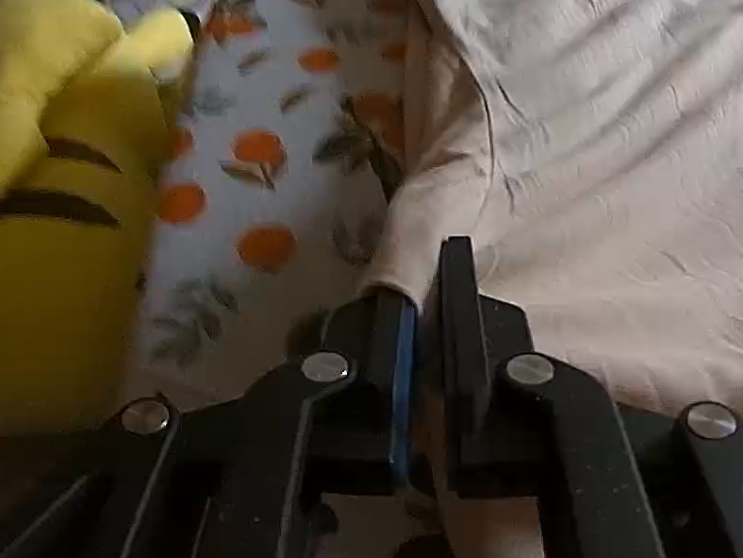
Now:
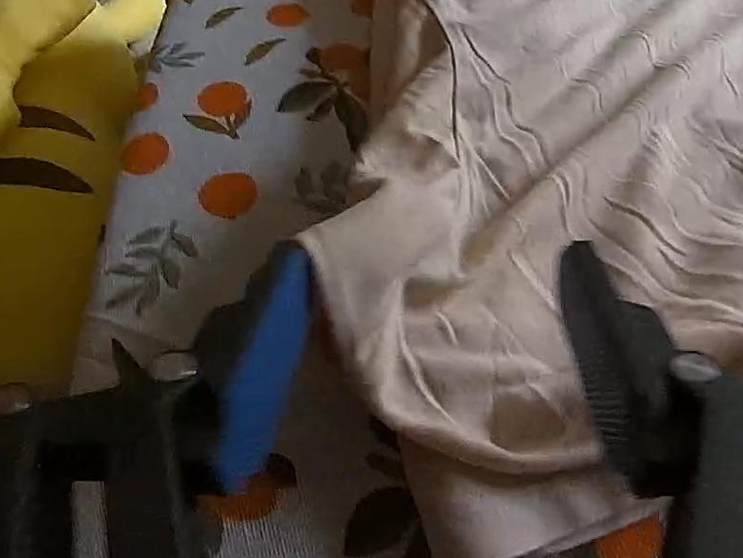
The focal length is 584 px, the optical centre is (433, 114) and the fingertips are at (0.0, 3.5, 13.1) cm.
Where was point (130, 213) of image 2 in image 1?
[169, 263]
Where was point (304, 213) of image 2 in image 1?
[342, 267]
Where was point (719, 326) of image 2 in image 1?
out of view
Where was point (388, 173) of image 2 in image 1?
[424, 222]
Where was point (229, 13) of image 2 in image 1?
[261, 57]
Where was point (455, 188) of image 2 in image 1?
[490, 235]
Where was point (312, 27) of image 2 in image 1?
[344, 74]
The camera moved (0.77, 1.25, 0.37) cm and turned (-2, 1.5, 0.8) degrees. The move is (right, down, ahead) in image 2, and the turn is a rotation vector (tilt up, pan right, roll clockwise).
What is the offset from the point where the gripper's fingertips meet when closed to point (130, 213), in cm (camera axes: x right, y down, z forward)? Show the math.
In image 1: (169, 263)
Lens distortion: too large to triangulate
Estimated depth: about 17.3 cm
Right of the camera: about -10.1 cm
Down from the camera: about 3.3 cm
From the fingertips = (right, down, depth) - fingertips = (-10.1, 3.3, 17.3) - (0.0, 3.5, 13.1) = (-10.1, -0.2, 4.2) cm
Is that point where the fingertips would close? no
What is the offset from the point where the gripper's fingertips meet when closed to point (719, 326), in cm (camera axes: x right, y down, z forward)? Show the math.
In image 1: out of view, so can't triangulate
Estimated depth: about 15.5 cm
Right of the camera: about 8.8 cm
Down from the camera: about 6.5 cm
From the fingertips = (right, down, depth) - fingertips = (8.8, 6.5, 15.5) - (0.0, 3.5, 13.1) = (8.8, 3.0, 2.4) cm
Is that point where the fingertips would close? no
